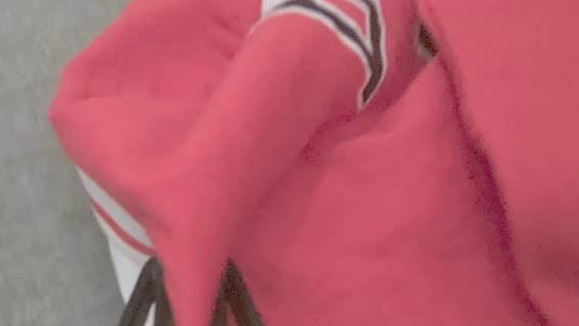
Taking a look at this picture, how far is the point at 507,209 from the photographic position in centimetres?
10.6

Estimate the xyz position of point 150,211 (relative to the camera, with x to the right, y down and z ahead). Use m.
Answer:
(-0.025, 0.008, 0.087)

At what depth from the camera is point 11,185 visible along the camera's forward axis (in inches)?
4.93

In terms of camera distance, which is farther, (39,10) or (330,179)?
(39,10)

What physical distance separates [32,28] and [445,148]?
0.427ft

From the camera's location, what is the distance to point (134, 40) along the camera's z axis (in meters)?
0.132

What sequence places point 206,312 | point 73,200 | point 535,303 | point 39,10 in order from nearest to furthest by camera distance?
point 206,312, point 535,303, point 73,200, point 39,10

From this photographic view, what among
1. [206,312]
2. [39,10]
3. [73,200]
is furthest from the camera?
[39,10]

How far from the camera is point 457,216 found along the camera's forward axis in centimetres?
11.9

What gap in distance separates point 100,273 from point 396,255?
7.3cm

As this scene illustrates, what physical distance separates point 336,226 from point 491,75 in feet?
0.155

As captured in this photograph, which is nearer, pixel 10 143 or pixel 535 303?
pixel 535 303

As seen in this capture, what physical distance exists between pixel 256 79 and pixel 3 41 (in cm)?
9.8

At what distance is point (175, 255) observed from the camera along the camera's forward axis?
0.275ft

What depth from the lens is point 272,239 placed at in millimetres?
112

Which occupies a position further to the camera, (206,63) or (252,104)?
(206,63)

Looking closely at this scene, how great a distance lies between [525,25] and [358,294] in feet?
0.241

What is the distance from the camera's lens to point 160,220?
0.282 ft

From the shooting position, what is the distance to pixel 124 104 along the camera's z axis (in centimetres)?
10.3

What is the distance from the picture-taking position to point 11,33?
0.153m

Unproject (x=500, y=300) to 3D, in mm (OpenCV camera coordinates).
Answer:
(45, 30, 115)

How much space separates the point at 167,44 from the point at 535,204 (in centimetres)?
9.4

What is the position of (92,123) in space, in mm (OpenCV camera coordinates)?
(-40, -8, 98)
